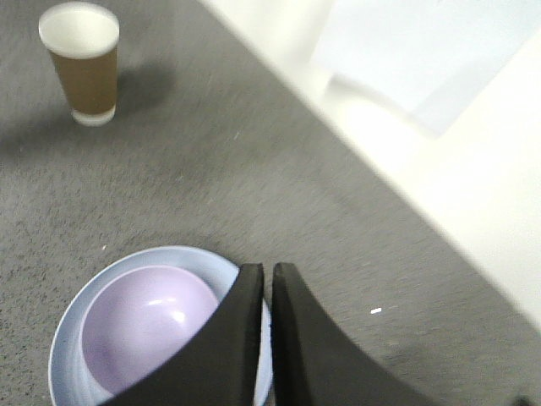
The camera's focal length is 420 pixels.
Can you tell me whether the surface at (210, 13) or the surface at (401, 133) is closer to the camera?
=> surface at (401, 133)
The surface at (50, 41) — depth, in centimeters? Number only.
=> 48.8
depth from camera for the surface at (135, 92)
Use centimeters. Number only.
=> 62.5
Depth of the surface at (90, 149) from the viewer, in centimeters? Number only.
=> 55.3
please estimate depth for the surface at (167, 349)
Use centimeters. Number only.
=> 43.4
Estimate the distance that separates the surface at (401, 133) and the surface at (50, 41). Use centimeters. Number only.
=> 45.8
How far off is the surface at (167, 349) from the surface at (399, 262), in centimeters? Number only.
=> 31.3
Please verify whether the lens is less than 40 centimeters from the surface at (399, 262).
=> no
